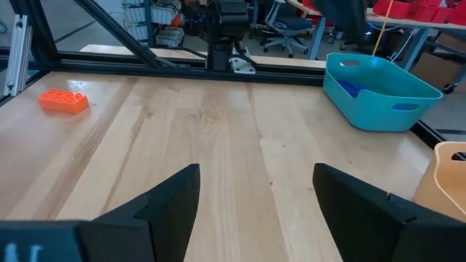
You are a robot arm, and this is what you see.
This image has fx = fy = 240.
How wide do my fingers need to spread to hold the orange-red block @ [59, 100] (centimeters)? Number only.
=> 3.6
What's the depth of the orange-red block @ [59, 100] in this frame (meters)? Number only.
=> 0.368
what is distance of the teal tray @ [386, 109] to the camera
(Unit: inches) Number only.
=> 14.8
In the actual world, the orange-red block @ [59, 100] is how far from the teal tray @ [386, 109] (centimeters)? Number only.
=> 52.1
